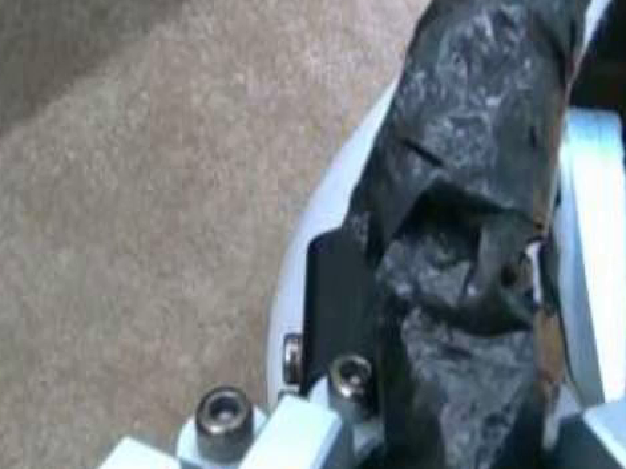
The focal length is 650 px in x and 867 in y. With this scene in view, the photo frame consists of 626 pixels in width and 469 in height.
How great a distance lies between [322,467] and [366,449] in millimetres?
15

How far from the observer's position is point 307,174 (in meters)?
0.518

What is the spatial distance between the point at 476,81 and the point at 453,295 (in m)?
0.027

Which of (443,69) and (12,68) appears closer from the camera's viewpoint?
(443,69)

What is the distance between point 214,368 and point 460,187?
0.374 meters

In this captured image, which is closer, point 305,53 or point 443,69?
point 443,69

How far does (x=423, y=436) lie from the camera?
8.8 centimetres

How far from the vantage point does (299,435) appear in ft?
0.270

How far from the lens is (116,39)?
1.685 feet

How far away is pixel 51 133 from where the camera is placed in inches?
18.75

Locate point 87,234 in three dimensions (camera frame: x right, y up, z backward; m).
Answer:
(-0.156, 0.000, -0.460)

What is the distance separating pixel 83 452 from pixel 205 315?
10.3 cm

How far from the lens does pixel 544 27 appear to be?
0.108 m

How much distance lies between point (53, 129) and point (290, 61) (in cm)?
18.9

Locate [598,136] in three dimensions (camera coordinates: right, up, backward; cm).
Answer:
(7.5, 1.9, -16.6)

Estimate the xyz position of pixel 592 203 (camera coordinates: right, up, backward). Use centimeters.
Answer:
(7.2, 0.6, -16.4)

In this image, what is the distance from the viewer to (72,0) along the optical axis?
0.515 meters

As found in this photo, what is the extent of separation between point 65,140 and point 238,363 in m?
0.175

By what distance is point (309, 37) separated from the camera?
0.556m

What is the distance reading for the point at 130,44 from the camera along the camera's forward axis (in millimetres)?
515
